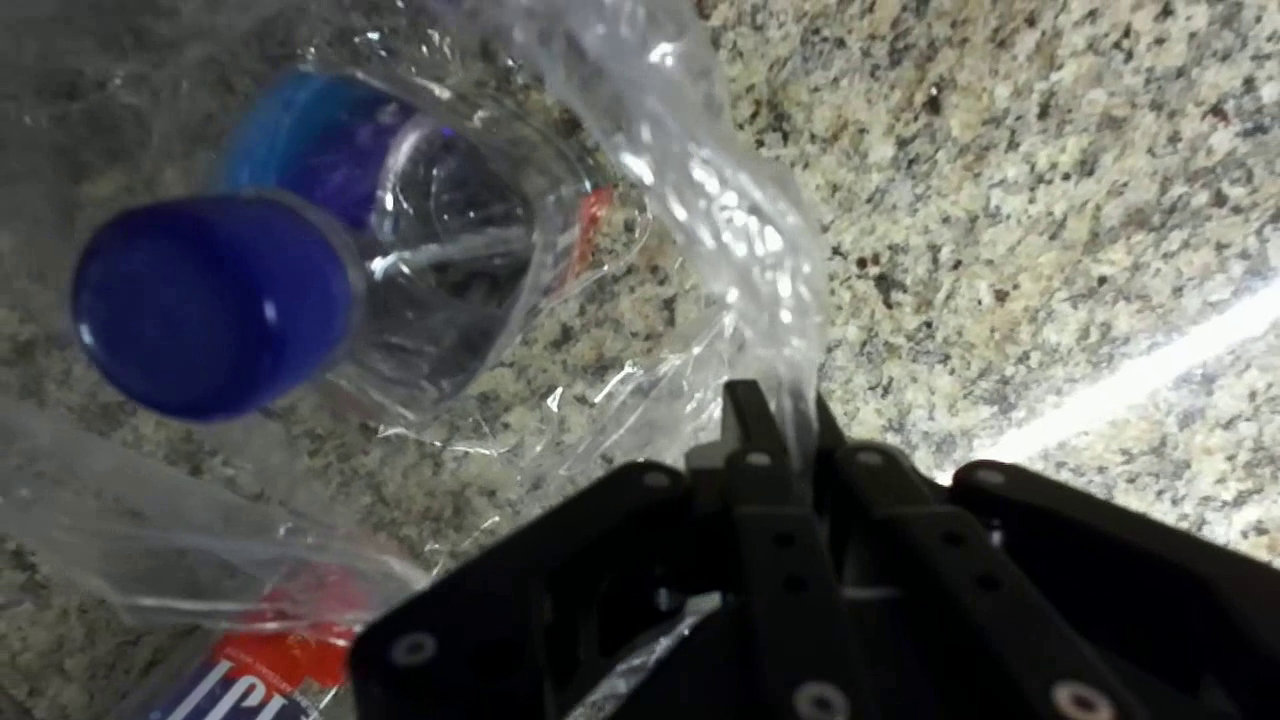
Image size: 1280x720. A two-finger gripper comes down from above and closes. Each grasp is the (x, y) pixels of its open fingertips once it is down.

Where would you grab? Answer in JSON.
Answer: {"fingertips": [[219, 119], [358, 423]]}

